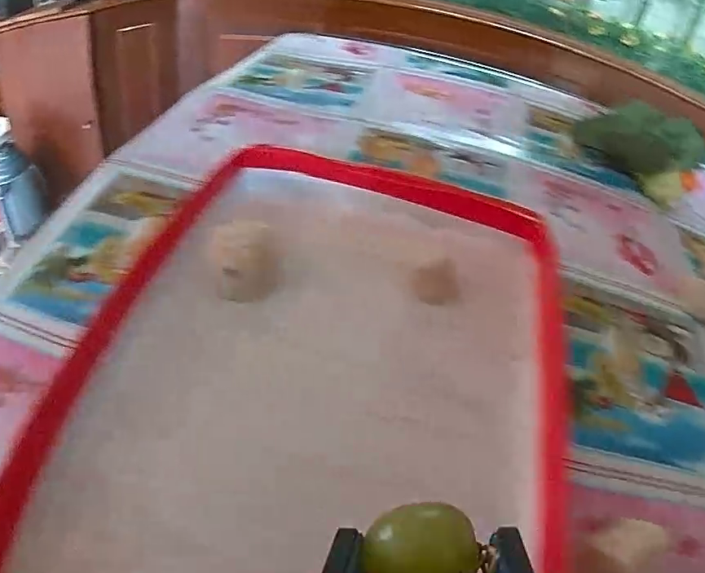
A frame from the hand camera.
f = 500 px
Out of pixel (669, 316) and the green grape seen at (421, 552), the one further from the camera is pixel (669, 316).
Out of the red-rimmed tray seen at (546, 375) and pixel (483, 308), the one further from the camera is pixel (483, 308).
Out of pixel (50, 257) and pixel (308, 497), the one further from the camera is pixel (50, 257).
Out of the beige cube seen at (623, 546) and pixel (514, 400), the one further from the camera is pixel (514, 400).
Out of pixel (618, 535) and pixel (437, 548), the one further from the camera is pixel (618, 535).
